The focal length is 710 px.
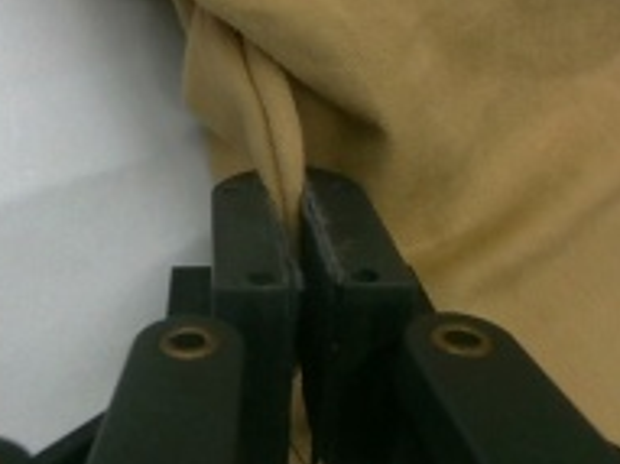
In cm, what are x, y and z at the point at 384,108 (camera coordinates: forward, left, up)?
(9.2, -0.9, 1.6)

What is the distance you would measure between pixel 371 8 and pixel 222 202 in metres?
0.031

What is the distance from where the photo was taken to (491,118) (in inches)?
4.46

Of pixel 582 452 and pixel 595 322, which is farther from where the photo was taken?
pixel 595 322

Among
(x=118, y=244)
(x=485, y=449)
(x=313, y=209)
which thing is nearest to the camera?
(x=485, y=449)

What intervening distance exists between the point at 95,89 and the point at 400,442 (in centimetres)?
7.7

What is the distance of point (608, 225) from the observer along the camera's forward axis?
12.8cm

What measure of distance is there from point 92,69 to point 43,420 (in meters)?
0.057

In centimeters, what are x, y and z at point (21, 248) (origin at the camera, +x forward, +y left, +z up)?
(10.5, 4.5, -0.3)

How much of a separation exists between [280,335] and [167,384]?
0.016m

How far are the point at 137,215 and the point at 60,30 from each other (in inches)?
1.39

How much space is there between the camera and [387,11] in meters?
0.091

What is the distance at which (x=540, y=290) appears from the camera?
0.116m

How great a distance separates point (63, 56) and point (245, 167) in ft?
0.126

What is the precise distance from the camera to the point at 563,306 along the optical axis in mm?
118

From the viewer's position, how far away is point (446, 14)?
3.86 inches

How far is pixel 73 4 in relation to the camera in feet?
0.384

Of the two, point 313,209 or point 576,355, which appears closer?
point 313,209

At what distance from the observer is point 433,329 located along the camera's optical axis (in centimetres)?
7.2

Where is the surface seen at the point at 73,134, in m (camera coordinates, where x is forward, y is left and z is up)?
(0.112, 0.039, 0.016)

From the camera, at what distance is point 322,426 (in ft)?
0.261

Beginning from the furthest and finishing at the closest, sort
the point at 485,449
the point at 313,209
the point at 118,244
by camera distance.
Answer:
the point at 118,244 → the point at 313,209 → the point at 485,449
